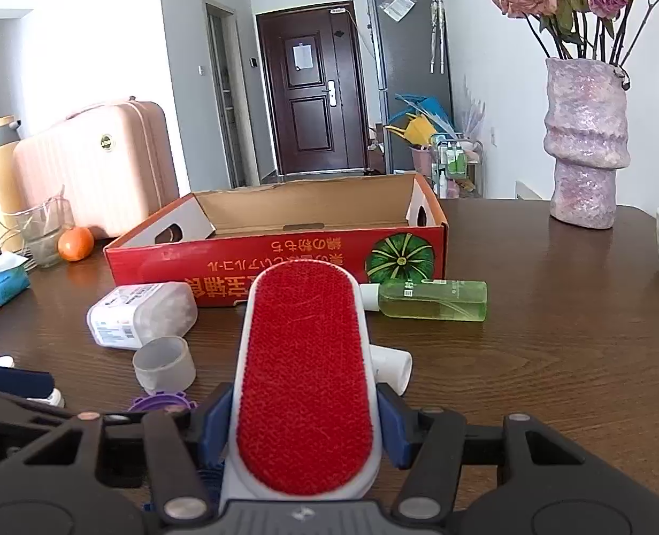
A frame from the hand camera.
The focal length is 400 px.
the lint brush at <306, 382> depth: 12.7 centimeters
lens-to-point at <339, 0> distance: 388.9 centimeters
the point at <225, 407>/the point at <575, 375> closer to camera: The point at <225, 407>
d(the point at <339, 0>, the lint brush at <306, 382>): 492.1 centimeters
